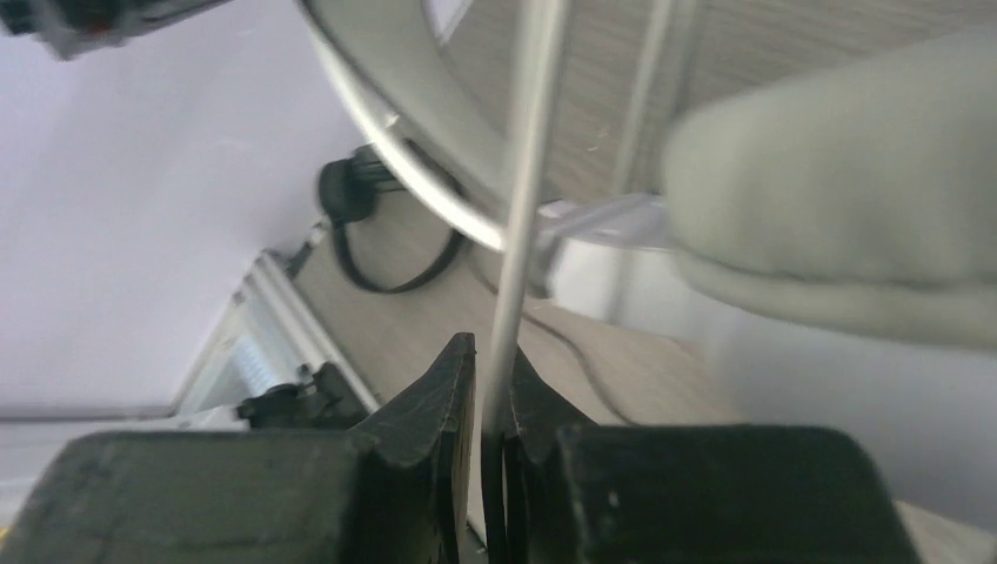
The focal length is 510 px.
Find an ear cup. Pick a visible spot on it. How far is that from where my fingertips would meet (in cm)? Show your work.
Where the fingertips would meet: at (482, 350), depth ~ 14.9 cm
Ear cup: at (347, 194), depth ~ 53.0 cm
Ahead = object depth - fingertip depth = 53.0 - 14.9 = 38.1 cm
Right of the fingertips ~ -14.8 cm
Down from the fingertips ~ -11.6 cm
Total distance = sqrt(ahead**2 + right**2 + down**2) = sqrt(38.1**2 + (-14.8)**2 + (-11.6)**2) = 42.5 cm
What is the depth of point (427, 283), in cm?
51.4
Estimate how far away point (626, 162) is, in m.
0.423
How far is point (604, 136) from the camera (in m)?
0.439
